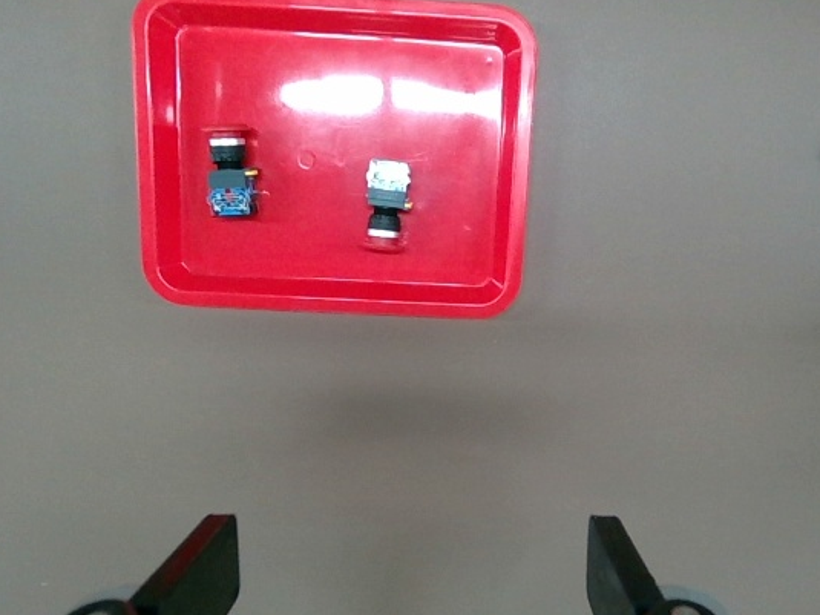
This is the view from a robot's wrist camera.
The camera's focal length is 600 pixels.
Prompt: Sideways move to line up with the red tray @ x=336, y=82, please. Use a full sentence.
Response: The arm's lateral step to align the jaws with the red tray @ x=336, y=82 is 3.6 inches left.

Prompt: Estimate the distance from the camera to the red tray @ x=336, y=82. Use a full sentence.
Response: The estimated depth of the red tray @ x=336, y=82 from the camera is 20.4 inches.

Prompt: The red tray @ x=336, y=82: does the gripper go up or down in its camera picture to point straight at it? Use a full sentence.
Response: For the fingers to point right at the red tray @ x=336, y=82, the wrist-cam view says move up.

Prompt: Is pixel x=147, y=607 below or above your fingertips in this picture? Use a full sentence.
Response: Pixel x=147, y=607 appears below the fingertips in the picture.

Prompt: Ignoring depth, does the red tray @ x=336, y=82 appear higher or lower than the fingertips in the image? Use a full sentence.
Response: The red tray @ x=336, y=82 is higher in the image.

